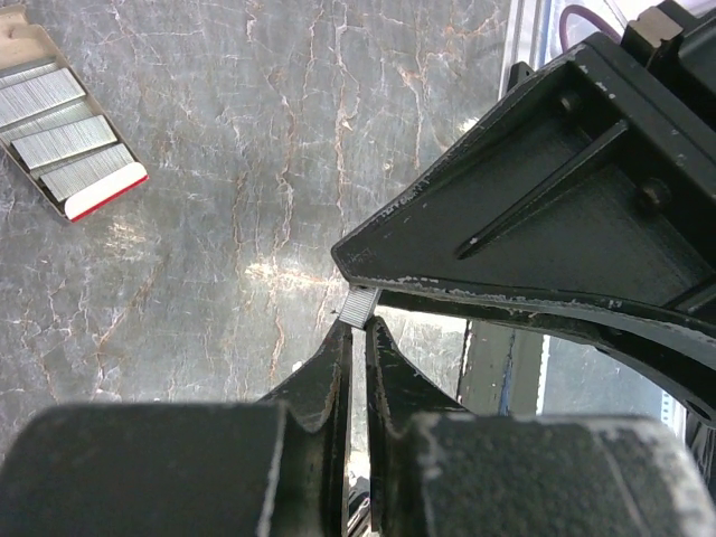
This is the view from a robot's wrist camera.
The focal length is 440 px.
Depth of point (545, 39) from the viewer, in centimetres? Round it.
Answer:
Depth: 46cm.
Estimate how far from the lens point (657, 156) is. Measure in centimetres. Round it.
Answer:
Roughly 9cm from the viewpoint.
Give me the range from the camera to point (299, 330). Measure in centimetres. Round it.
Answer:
Roughly 26cm.
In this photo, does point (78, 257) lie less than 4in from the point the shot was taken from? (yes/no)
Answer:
No
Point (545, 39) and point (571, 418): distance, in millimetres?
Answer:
It comes to 524mm.
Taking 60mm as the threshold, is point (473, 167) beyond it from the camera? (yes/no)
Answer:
Yes
